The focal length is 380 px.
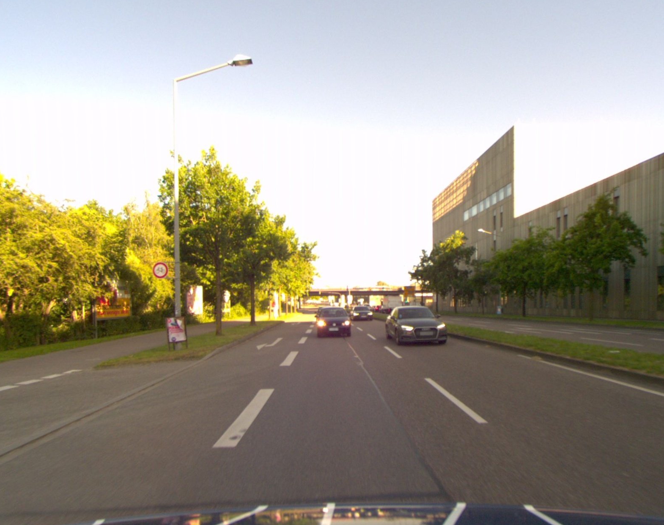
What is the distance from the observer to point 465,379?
25.8ft

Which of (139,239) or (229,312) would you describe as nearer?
(139,239)

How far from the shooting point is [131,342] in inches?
674

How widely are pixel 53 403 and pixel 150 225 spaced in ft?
127

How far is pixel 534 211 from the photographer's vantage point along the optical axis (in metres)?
51.2

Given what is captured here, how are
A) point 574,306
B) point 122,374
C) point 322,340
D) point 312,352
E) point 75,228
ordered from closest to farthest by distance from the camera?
1. point 122,374
2. point 312,352
3. point 322,340
4. point 75,228
5. point 574,306

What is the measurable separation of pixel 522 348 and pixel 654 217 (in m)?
31.5

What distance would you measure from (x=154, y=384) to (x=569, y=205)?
47670 millimetres

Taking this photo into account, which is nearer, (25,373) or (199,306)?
(25,373)

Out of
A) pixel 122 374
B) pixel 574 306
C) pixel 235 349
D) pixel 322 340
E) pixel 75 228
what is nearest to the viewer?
pixel 122 374

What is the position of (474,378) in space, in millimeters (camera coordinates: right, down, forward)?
(3025, 2482, 7931)

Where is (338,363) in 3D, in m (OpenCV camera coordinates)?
(0.17, 2.86, 10.57)

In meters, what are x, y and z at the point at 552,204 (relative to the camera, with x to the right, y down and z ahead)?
(26.44, -6.66, 47.37)

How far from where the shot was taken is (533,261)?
122 ft

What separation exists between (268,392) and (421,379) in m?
3.29

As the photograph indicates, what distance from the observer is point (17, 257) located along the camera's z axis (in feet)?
50.4

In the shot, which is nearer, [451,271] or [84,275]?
[84,275]

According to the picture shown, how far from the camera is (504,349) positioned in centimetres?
1130

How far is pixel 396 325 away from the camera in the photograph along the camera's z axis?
1478 centimetres

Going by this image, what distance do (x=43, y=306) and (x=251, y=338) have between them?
10.5 metres

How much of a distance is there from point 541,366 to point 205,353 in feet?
33.5

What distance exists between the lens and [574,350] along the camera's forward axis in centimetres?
985

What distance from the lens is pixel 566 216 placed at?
147 feet
